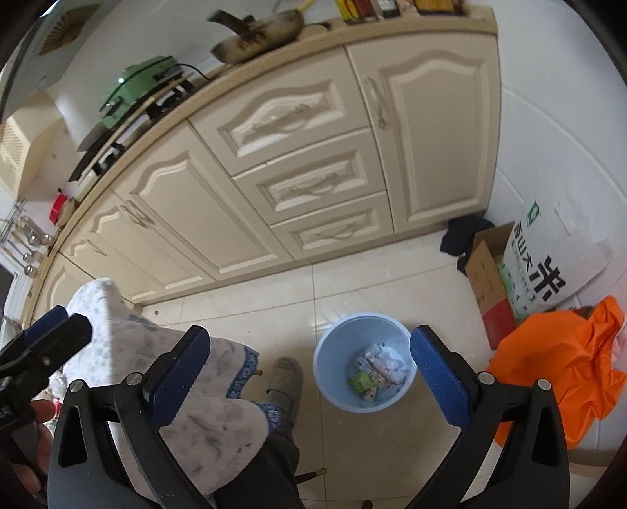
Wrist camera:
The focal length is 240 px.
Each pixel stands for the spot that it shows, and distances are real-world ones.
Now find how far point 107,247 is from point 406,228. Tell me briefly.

distance from point 406,228 to point 107,247 is roughly 1217 millimetres

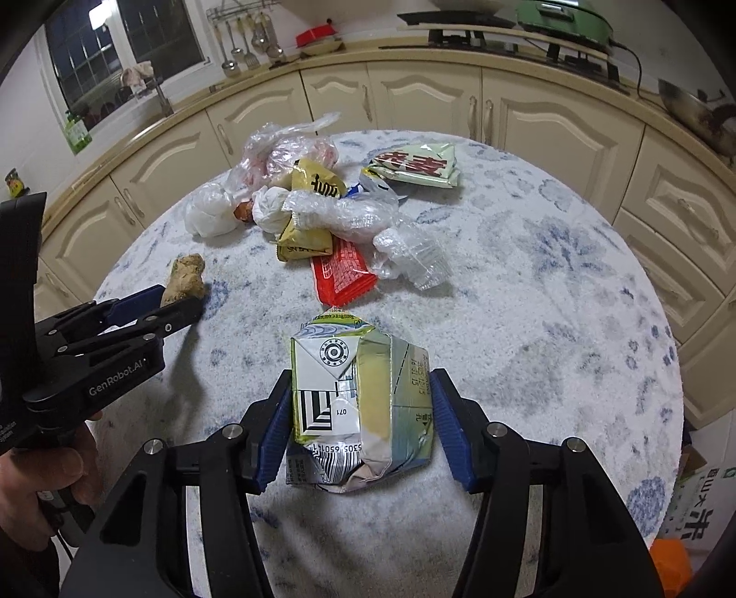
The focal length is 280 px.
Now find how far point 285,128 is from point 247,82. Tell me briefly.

distance from point 247,82 to point 285,128 is roughly 910 millimetres

